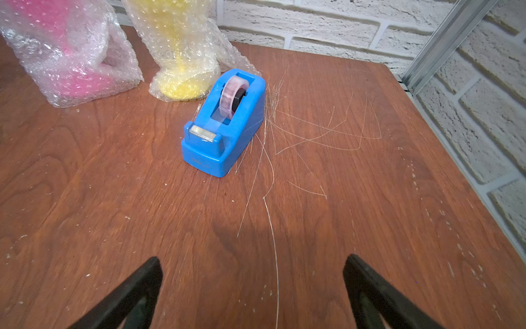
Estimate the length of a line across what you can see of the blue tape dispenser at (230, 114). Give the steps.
Actual size ≈ 11.6 cm
Opposite edges: (193, 166), (258, 76)
Size in pixels = √((258 - 193)² + (166 - 76)²) = 111 px
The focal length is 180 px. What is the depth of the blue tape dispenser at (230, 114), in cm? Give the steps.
Depth = focal length · actual size / size in pixels = 180 · 11.6 / 111 = 18.8 cm
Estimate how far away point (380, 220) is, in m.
0.179
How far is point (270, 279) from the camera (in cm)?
14.1
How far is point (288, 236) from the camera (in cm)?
16.0
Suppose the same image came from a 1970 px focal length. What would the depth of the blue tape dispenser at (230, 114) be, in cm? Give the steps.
Depth = focal length · actual size / size in pixels = 1970 · 11.6 / 111 = 205.9 cm
